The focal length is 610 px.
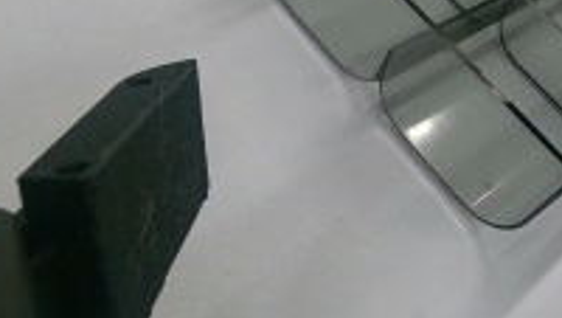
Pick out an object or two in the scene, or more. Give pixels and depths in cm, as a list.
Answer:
- box (512, 49): 21.6 cm

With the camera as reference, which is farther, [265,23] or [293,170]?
[265,23]

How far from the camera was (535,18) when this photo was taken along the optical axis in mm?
226

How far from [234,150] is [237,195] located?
1.4 centimetres

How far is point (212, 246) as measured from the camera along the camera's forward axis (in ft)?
0.536

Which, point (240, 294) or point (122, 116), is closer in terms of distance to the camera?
point (122, 116)

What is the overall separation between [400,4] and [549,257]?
0.089 m

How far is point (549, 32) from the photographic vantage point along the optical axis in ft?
0.737

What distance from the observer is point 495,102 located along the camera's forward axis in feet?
0.485

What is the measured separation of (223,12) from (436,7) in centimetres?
7.9

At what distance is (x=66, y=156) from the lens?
0.081 m

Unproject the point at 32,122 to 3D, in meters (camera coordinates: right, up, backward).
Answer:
(-0.065, 0.010, -0.174)

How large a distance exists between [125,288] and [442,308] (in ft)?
0.343

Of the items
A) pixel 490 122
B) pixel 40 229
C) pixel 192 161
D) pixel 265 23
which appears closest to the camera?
pixel 40 229

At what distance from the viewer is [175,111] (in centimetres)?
10.0

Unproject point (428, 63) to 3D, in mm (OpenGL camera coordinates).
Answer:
(41, 26, -163)

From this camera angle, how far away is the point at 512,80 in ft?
0.683

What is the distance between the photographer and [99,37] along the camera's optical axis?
19.1cm
